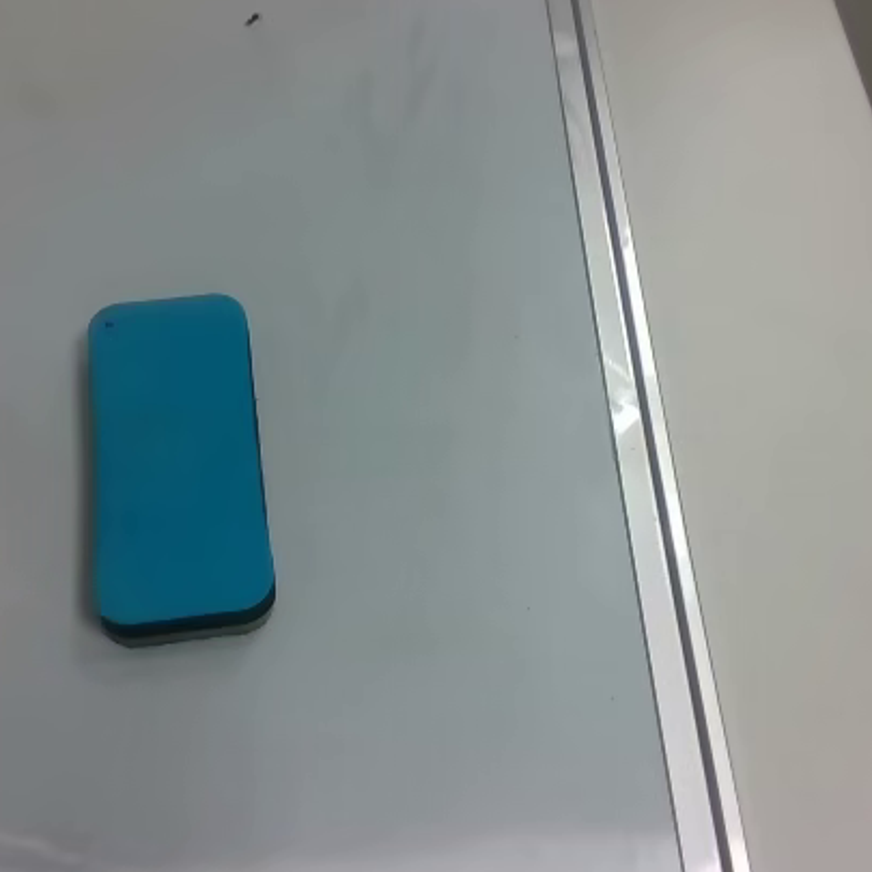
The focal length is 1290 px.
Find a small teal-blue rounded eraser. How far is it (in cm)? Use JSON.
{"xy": [179, 468], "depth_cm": 37.9}
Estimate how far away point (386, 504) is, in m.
0.399
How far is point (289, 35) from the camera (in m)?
0.498
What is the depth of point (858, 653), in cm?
37.4
